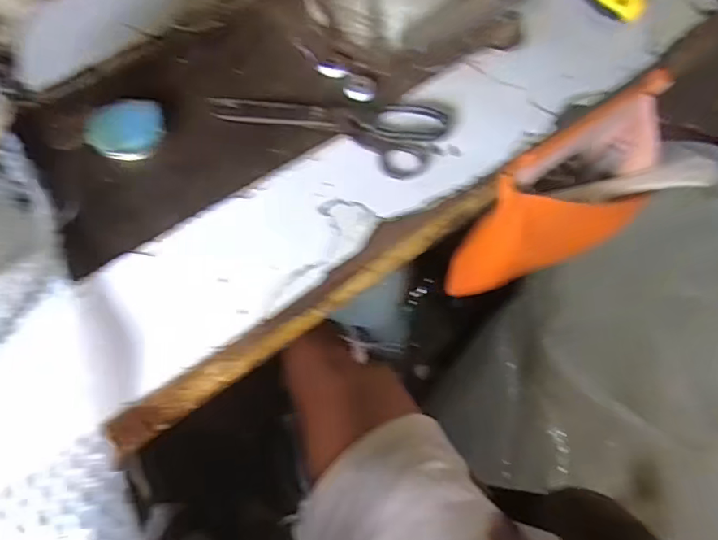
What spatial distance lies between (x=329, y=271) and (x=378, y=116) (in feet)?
0.458

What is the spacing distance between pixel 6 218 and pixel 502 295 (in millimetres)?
950

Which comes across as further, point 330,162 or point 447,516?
point 447,516

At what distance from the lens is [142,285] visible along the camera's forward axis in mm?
356

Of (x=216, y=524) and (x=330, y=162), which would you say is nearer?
(x=330, y=162)

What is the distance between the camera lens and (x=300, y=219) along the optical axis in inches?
15.03

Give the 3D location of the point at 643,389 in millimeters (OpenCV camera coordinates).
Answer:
(502, 210, 924)

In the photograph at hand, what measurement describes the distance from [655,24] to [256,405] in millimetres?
788

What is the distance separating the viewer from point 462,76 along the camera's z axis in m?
0.441

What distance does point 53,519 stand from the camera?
28.1 cm

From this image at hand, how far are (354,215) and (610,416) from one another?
738 mm

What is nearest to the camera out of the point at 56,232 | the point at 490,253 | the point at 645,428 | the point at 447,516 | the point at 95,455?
the point at 95,455

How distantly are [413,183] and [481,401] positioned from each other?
66.9cm

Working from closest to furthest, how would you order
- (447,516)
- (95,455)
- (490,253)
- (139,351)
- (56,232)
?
(95,455) → (139,351) → (56,232) → (447,516) → (490,253)

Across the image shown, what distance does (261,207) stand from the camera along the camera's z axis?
0.386 metres

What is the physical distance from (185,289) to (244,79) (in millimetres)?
199

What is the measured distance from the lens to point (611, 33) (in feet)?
1.530

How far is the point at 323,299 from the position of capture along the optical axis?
37.2 cm

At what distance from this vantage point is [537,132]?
42.3cm

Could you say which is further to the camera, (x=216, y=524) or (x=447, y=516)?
(x=216, y=524)

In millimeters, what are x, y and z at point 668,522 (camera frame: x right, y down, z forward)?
(482, 393, 817)

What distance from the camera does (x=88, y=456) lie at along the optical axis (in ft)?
0.956

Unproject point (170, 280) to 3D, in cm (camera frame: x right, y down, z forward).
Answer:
(-13.0, 0.7, 36.0)
